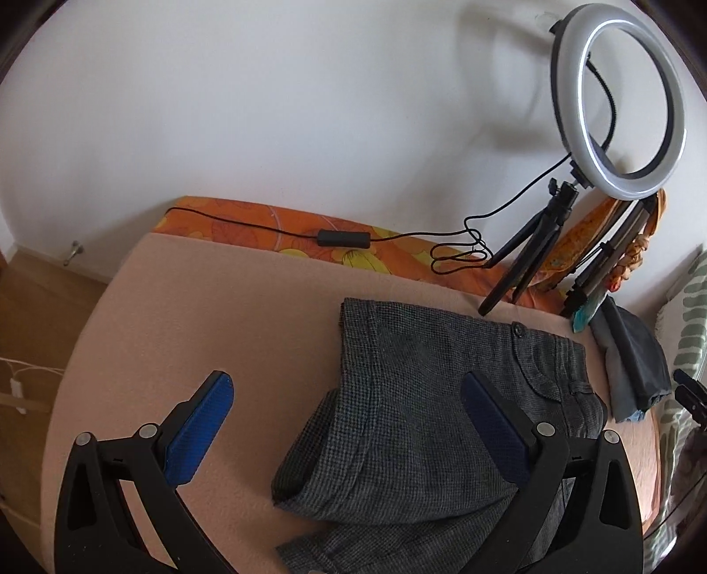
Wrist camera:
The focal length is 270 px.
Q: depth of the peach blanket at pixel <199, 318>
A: 232 millimetres.
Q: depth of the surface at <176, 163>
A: 342 millimetres.
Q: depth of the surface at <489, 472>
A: 161 millimetres.
